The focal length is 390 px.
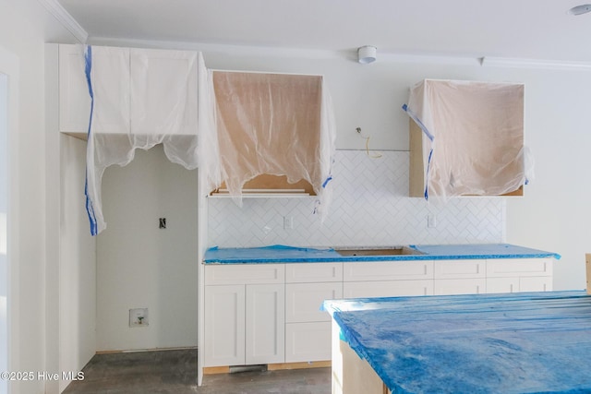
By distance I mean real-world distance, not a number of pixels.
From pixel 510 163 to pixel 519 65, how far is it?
0.97m

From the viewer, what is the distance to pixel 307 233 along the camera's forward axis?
3.31 m

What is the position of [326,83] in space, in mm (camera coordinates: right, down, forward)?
(237, -870, 3006)

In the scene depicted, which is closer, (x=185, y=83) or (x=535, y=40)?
(x=185, y=83)

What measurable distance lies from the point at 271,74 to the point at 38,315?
220 centimetres

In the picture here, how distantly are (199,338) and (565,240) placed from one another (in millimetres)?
3395

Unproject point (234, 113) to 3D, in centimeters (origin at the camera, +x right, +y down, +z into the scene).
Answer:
(-47, -64, 302)

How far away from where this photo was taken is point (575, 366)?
116 centimetres

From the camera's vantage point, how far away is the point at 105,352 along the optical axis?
10.2 feet

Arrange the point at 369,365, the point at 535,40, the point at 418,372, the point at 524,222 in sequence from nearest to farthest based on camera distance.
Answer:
1. the point at 418,372
2. the point at 369,365
3. the point at 535,40
4. the point at 524,222

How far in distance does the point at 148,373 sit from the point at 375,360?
7.18 feet

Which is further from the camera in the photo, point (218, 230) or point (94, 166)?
point (218, 230)

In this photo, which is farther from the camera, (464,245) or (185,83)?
(464,245)

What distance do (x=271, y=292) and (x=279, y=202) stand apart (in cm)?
80

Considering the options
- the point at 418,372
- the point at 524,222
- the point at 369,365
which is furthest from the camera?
the point at 524,222

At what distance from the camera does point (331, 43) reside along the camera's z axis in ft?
10.3

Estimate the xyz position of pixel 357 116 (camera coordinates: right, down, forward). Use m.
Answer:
(0.54, -0.69, 3.37)

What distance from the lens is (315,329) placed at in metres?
2.83

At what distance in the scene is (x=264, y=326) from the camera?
2.78 m

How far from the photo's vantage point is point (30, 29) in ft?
7.33

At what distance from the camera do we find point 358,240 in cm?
336

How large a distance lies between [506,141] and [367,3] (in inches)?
69.5

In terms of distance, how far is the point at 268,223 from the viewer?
10.7 feet
